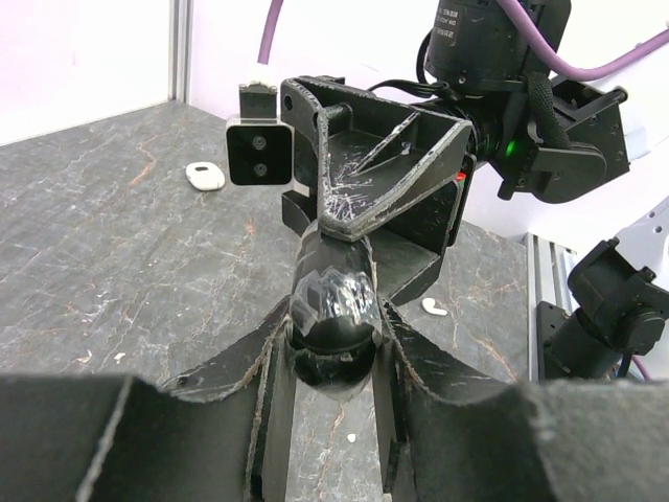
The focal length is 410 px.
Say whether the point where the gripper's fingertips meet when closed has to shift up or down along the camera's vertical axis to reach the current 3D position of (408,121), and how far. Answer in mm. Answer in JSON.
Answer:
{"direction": "up", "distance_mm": 74}

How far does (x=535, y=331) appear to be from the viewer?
0.502 meters

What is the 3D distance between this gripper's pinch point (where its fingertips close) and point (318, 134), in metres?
0.080

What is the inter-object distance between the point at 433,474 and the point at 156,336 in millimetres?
351

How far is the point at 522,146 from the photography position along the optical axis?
0.254 meters

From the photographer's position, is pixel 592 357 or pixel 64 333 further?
pixel 592 357

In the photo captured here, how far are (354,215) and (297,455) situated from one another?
0.820 feet

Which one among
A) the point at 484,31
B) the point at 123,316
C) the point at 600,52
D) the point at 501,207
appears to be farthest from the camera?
the point at 501,207

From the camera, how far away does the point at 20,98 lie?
0.556 meters

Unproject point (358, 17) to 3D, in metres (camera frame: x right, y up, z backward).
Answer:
(0.028, 0.374, -0.647)

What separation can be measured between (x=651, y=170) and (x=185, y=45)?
0.824 metres

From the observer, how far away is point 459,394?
0.066 meters

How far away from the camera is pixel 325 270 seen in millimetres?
112

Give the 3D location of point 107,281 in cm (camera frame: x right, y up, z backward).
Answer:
(-22.6, -2.8, -39.4)

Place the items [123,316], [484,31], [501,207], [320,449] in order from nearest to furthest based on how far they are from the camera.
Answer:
[484,31], [320,449], [123,316], [501,207]

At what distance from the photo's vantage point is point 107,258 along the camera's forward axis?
41.8 cm

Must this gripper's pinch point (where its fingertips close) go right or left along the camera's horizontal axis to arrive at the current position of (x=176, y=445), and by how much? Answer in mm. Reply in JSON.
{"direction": "left", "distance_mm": 17}

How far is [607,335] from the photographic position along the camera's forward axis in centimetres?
39.3

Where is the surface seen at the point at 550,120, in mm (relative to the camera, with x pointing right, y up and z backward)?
(125, 78, -241)

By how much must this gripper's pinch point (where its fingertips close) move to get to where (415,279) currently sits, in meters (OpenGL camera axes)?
(0.035, 0.006, -0.035)

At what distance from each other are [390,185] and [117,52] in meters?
0.712

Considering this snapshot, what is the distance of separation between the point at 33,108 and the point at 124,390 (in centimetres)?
71.7

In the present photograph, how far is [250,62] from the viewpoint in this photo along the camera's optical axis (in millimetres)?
746

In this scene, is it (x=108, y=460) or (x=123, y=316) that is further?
(x=123, y=316)

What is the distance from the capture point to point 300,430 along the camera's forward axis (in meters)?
0.327

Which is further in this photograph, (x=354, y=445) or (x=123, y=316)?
(x=123, y=316)

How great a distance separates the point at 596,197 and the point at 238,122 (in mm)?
629
